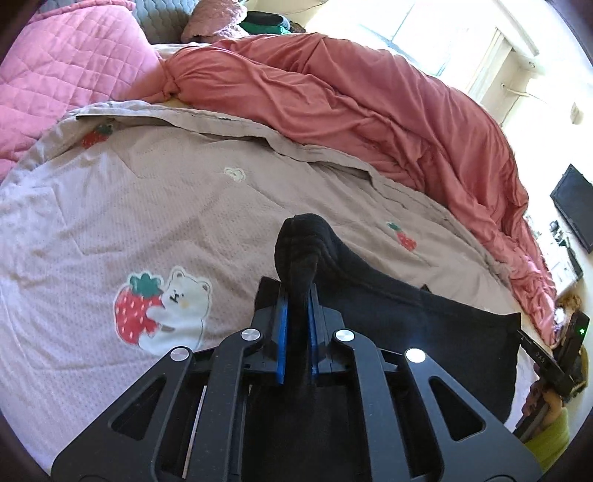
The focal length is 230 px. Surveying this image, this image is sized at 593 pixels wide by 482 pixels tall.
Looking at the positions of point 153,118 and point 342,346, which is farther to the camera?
point 153,118

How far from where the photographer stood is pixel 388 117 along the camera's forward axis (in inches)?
18.05

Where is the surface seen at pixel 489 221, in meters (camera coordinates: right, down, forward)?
(0.620, -0.048, 0.535)

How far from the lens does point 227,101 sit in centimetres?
39.4

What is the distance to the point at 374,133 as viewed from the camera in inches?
18.74

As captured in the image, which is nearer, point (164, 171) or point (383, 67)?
point (164, 171)

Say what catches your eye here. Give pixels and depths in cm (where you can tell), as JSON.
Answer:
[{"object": "black garment", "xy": [407, 333]}, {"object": "bed", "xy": [148, 207], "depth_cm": 22.3}]

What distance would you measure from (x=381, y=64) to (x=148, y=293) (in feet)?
1.991

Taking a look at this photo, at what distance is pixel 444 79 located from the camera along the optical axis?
2.176 m

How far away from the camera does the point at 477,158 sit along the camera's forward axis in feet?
1.637

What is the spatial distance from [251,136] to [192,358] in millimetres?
398

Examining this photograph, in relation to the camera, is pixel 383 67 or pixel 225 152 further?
pixel 383 67

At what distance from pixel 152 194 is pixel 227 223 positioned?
104 mm

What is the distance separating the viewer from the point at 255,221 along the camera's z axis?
28.0 cm

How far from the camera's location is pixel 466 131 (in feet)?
1.472

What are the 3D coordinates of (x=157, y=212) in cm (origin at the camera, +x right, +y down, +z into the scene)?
(-15.8, -2.7, 22.5)

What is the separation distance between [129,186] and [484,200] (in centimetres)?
92.2

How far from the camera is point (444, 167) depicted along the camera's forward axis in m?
0.505
